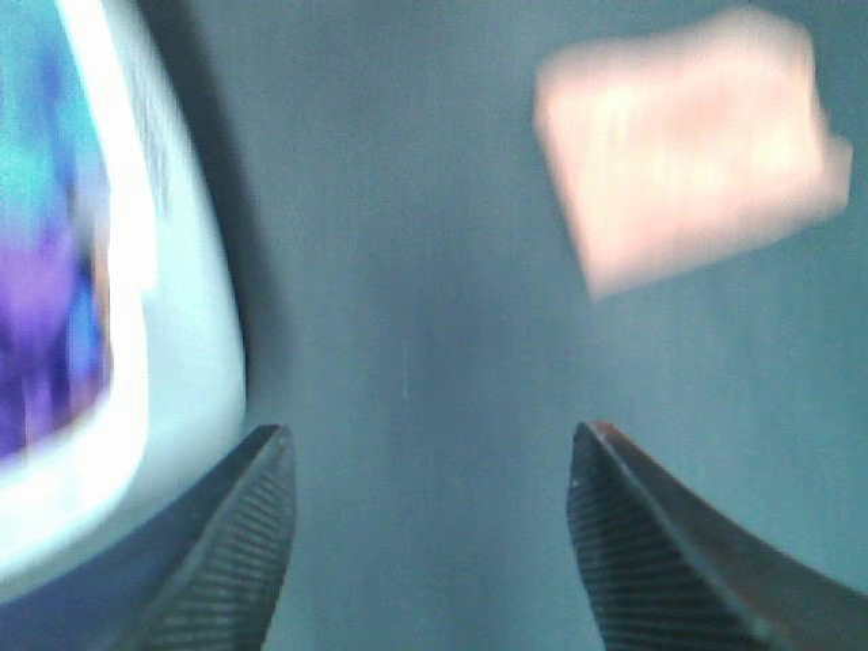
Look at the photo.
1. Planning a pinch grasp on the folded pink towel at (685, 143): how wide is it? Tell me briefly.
About 19.1 centimetres, judging by the image.
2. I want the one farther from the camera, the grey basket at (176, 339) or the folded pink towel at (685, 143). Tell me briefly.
the folded pink towel
